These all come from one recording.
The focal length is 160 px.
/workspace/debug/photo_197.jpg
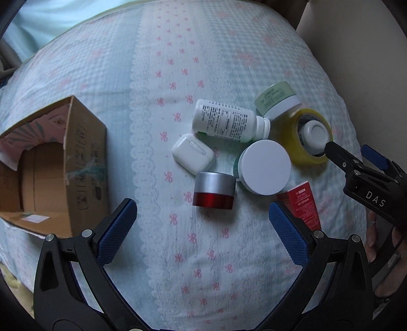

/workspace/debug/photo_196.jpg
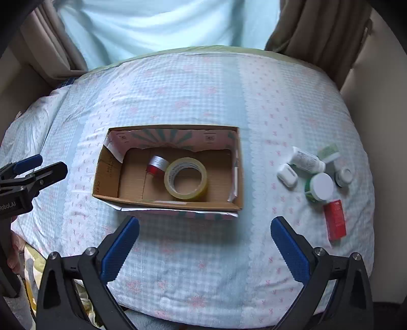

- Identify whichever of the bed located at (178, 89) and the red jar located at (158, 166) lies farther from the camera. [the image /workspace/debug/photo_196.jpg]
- The bed
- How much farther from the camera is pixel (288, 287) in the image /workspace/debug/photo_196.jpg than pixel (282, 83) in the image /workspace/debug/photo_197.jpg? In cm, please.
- 7.6 centimetres
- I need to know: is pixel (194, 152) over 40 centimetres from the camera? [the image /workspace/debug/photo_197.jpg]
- No
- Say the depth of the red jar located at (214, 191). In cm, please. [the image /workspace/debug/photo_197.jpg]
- 17.5 centimetres
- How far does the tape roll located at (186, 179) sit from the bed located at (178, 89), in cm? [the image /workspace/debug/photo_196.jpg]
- 31.9 centimetres
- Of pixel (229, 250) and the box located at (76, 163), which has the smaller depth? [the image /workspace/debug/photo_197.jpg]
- The box located at (76, 163)
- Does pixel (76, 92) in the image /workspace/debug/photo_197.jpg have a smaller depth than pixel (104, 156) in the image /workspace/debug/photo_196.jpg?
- Yes
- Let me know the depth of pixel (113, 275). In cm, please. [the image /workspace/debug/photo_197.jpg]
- 16.7 centimetres
